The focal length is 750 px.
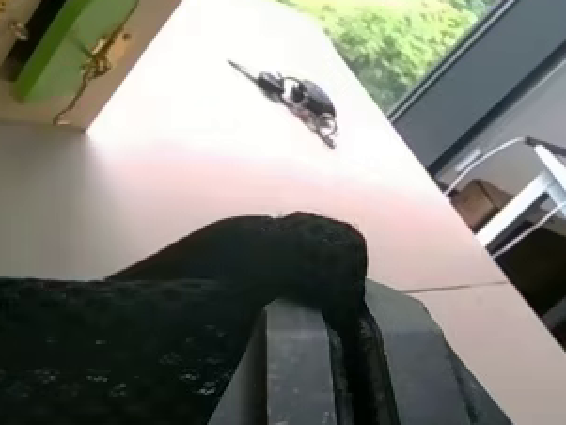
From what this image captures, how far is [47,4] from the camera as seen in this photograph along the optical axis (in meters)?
0.29

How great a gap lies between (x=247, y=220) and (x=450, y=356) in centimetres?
3.9

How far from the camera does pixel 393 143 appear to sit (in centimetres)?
69.1

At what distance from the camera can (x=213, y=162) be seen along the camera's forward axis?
0.44 meters

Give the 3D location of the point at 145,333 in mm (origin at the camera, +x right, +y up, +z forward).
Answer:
(-20, -17, 105)

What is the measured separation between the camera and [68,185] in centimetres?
33.4

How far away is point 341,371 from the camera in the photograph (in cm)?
7.8

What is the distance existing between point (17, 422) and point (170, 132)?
33.9 cm

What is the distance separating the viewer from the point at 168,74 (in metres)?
0.48

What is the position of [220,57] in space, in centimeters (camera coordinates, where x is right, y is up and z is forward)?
(-4.6, 11.4, 55.5)

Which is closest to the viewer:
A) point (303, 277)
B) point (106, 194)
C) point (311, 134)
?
point (303, 277)

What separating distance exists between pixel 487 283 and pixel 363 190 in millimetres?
146

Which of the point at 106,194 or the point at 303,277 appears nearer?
the point at 303,277

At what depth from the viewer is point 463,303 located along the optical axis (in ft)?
1.86

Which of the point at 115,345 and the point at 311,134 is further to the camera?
the point at 311,134

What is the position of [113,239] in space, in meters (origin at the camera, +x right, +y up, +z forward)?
(-0.075, -0.012, 0.330)

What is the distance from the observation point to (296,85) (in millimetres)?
600

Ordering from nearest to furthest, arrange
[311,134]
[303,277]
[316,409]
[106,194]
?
1. [316,409]
2. [303,277]
3. [106,194]
4. [311,134]

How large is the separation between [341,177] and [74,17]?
0.30 metres

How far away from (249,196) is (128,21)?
146 mm

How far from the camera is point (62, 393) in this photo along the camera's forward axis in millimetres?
102

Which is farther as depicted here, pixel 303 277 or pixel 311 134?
pixel 311 134

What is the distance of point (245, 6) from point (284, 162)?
214 mm
